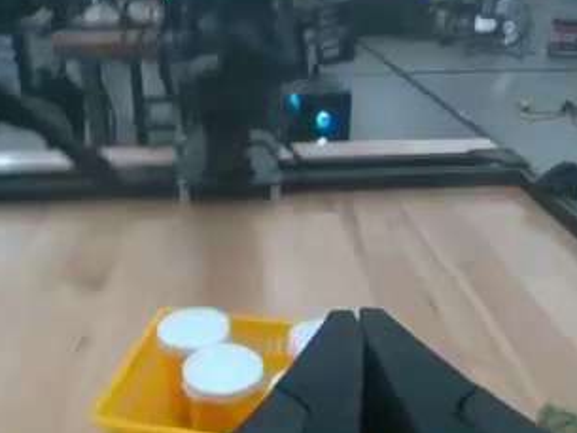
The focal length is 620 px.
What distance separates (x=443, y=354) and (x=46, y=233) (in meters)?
0.430

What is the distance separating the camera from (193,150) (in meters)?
0.736

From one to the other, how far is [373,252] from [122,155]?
41.0cm

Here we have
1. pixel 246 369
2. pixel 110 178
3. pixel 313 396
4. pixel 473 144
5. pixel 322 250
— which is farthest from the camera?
pixel 473 144

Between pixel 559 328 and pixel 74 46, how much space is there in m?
1.698

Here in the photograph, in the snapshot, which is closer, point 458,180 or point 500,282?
point 500,282

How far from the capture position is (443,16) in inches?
179.05

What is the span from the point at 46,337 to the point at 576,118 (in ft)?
14.385

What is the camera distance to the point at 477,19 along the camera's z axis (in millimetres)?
4573

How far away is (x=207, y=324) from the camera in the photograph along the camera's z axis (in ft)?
1.257

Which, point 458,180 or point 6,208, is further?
point 458,180

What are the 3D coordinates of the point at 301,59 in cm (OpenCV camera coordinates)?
(1.1, -13.4, 53.6)

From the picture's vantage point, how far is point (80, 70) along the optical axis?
6.490 ft

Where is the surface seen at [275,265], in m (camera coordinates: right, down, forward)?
(-0.013, 0.048, 0.596)

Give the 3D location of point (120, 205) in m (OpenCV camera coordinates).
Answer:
(-0.198, -0.013, 0.728)

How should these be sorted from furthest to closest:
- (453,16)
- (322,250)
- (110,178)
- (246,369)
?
(453,16) → (110,178) → (322,250) → (246,369)

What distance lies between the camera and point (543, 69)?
183.85 inches

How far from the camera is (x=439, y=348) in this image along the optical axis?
47.5cm

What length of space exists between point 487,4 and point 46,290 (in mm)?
4607

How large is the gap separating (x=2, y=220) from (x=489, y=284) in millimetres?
521

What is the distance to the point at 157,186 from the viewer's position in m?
0.744

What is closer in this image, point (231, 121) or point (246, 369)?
point (246, 369)

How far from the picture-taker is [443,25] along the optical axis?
15.007ft
